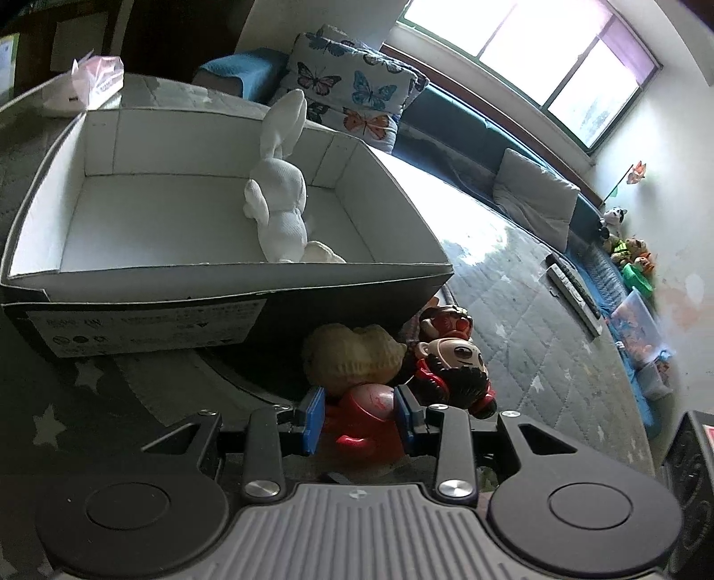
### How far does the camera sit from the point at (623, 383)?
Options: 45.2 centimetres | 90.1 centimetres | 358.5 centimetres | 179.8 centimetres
45.2 centimetres

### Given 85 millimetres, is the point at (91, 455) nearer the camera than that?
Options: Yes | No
No

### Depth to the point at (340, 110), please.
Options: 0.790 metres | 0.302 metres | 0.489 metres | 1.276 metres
1.276 metres

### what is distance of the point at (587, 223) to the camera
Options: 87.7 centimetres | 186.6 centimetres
186.6 centimetres

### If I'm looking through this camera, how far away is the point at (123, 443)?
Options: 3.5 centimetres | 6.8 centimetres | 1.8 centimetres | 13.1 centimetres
13.1 centimetres

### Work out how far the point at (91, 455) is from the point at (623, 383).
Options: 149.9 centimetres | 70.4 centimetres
70.4 centimetres

